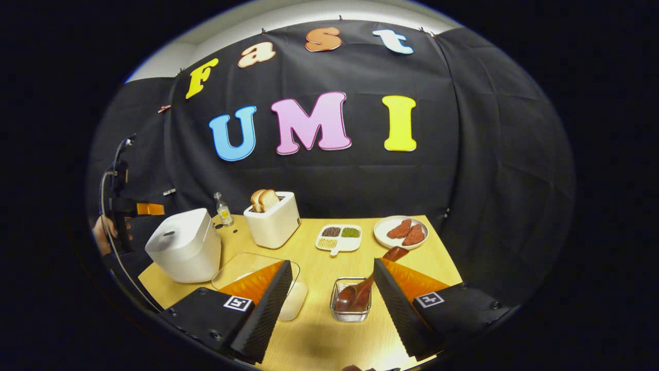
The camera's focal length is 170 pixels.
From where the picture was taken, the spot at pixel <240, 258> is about 0.477 m away.
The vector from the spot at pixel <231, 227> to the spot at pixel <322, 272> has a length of 0.549 m.
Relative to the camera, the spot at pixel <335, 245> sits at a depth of 0.528 m.
